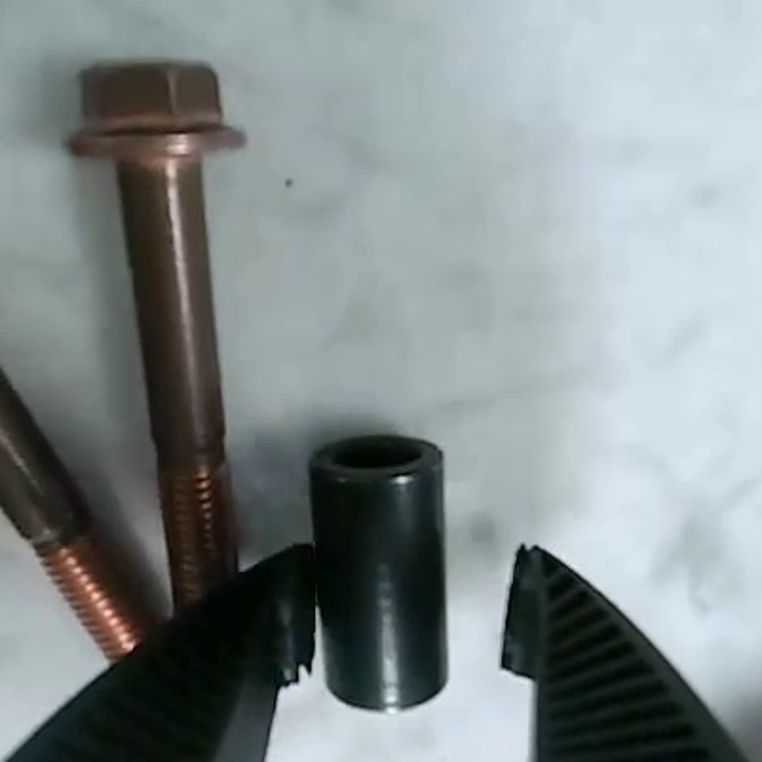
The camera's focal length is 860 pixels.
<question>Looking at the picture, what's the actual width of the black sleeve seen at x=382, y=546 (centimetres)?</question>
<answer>I'd estimate 1.7 centimetres.</answer>
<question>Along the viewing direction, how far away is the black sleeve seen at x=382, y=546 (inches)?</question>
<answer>The depth is 4.3 inches.</answer>
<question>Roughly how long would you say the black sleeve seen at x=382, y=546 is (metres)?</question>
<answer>around 0.037 metres</answer>
